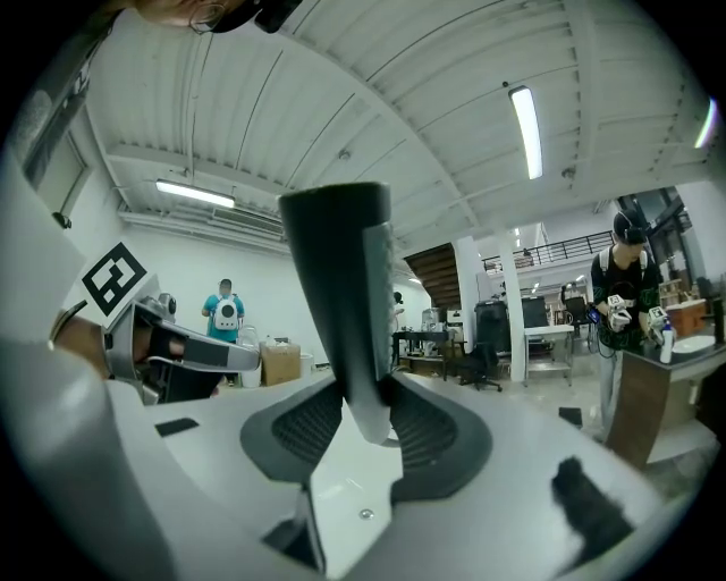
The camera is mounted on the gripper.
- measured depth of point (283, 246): 10.6 ft
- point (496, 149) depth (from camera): 4.7 ft
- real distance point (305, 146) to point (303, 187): 2.3 ft
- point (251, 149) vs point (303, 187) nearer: point (251, 149)
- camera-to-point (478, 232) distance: 9.6 ft
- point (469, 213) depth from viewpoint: 8.3 ft
